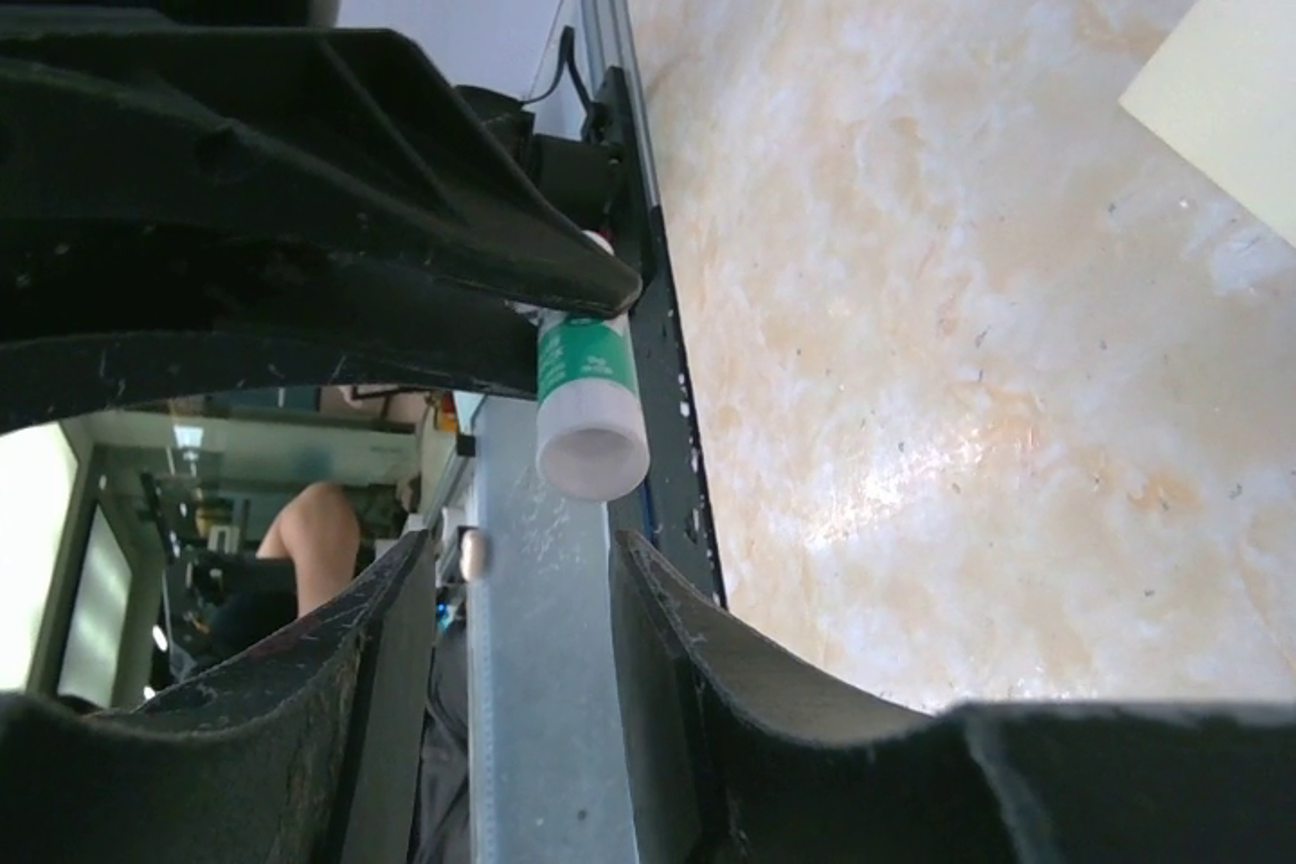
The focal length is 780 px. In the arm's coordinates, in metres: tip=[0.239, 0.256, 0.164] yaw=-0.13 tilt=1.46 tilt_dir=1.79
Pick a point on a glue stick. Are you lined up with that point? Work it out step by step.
Glue stick: at (593, 445)
Going straight down, the gripper lands at: (1103, 583)
Error right in the picture: about 0.025 m (measured in the arm's xy plane; from this camera angle, the point appears left of the landing spot)
Error up in the picture: about 0.012 m
Picture right, in the arm's axes = (cos(yaw), sin(yaw)) = (cos(-0.13), sin(-0.13)) = (0.992, -0.130)
Picture up, in the arm's axes = (-sin(yaw), cos(yaw)) = (0.130, 0.992)
Move = error right * picture right + error up * picture up = 0.025 * (0.992, -0.130) + 0.012 * (0.130, 0.992) = (0.026, 0.009) m
New position = tip + move = (0.239, 0.256) + (0.026, 0.009) = (0.265, 0.265) m
Distance to move = sqrt(0.026^2 + 0.009^2) = 0.028 m
Lined up (within 0.02 m)? 0.028 >= 0.02, so no
